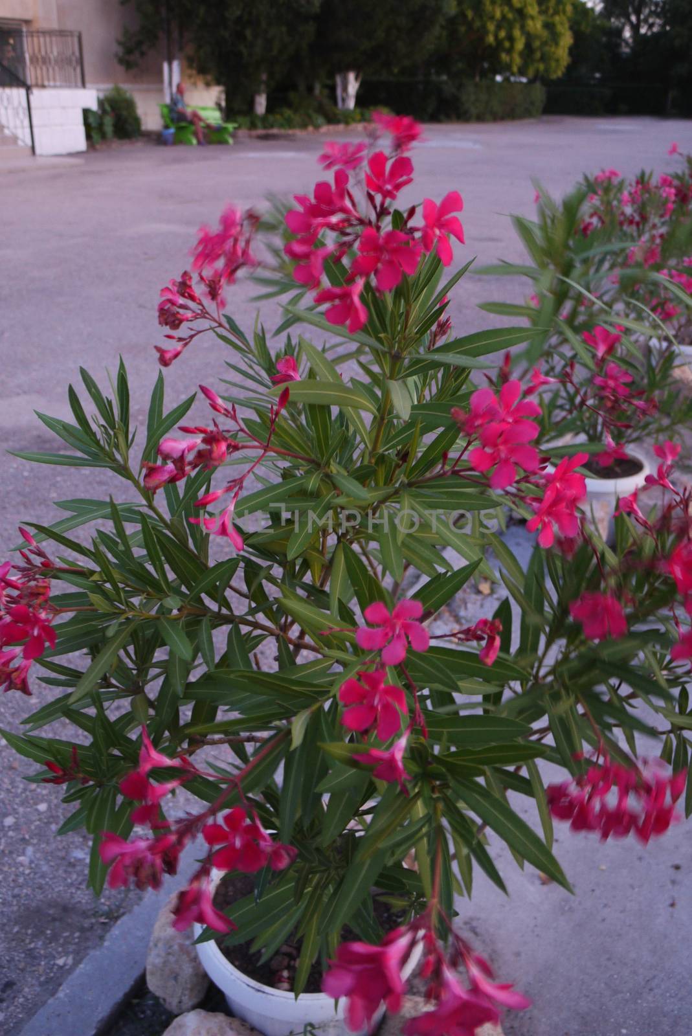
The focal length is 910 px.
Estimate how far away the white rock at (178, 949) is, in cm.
156.8
